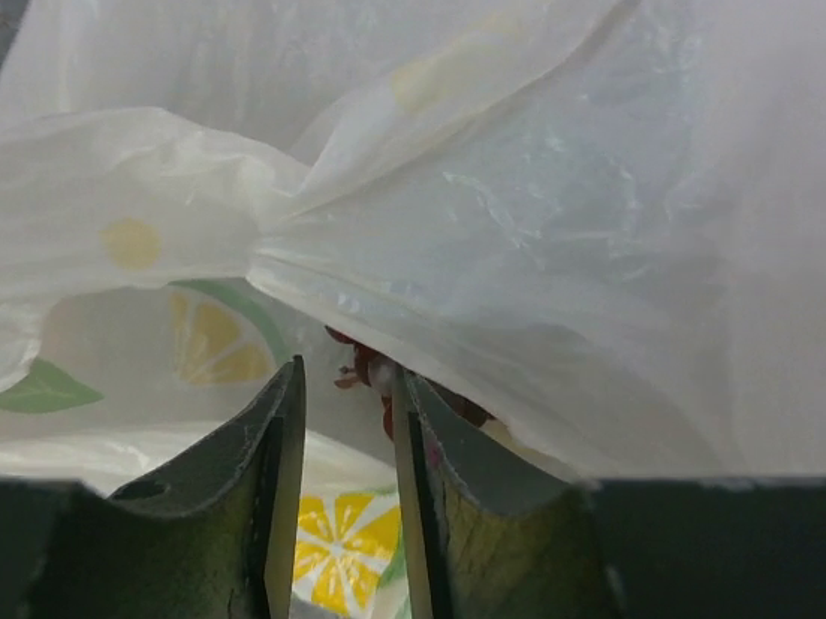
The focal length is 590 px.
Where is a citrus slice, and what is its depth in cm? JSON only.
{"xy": [347, 539], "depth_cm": 18.5}
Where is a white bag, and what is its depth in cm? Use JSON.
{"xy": [636, 102], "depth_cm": 23.2}
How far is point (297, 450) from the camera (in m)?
0.118
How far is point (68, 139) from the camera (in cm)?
11.5
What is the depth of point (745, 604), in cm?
3.0
